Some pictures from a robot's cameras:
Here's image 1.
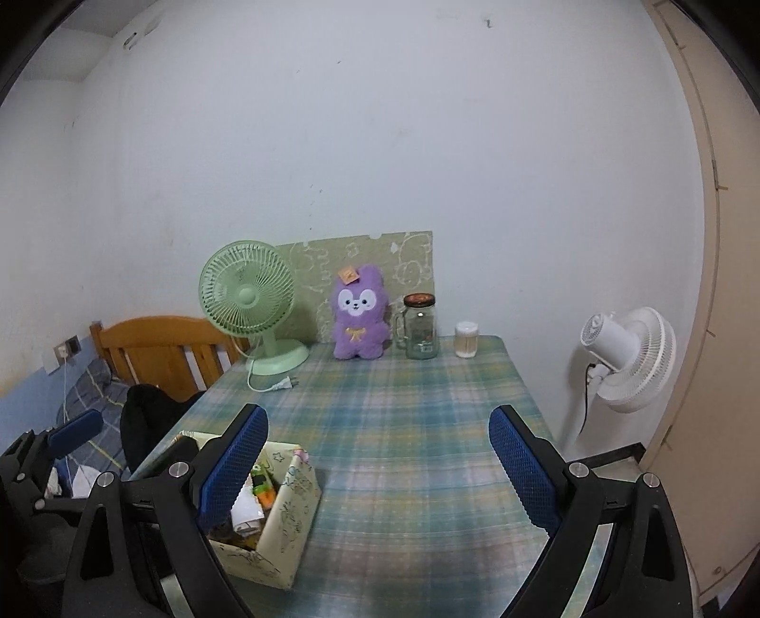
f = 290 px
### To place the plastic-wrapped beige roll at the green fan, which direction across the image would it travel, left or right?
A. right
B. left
B

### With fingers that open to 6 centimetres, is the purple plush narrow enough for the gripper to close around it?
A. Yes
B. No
B

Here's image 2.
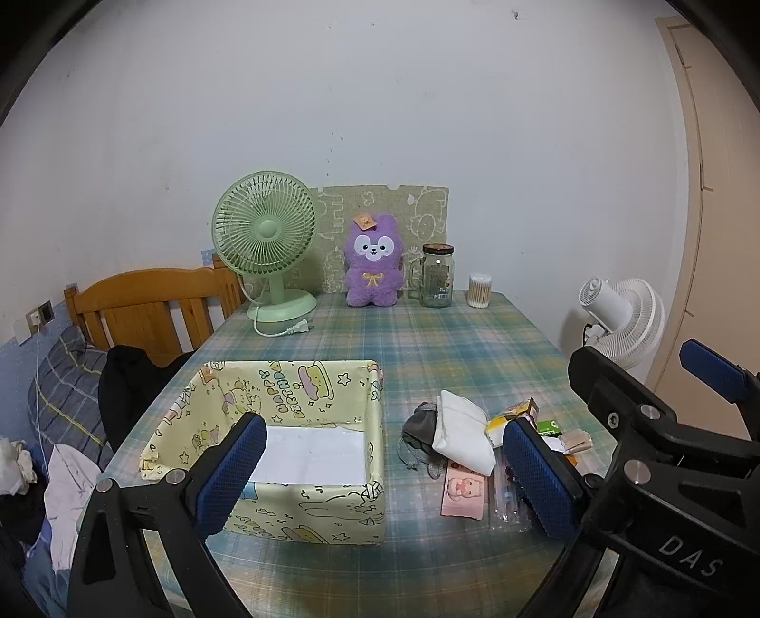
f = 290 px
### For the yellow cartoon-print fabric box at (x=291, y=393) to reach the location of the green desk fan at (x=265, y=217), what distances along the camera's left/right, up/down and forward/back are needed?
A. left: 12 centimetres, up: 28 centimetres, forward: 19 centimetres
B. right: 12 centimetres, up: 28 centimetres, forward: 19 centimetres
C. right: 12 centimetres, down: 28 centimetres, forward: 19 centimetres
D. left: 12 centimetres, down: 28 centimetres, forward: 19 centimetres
A

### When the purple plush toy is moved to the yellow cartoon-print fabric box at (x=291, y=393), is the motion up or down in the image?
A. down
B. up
A

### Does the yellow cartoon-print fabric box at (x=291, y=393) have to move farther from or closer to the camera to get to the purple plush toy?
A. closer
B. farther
B

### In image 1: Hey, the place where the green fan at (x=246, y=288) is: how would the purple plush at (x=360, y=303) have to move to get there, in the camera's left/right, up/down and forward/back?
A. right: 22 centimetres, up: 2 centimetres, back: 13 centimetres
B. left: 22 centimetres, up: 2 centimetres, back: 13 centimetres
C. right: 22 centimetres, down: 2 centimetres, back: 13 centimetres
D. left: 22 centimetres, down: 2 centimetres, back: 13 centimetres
B

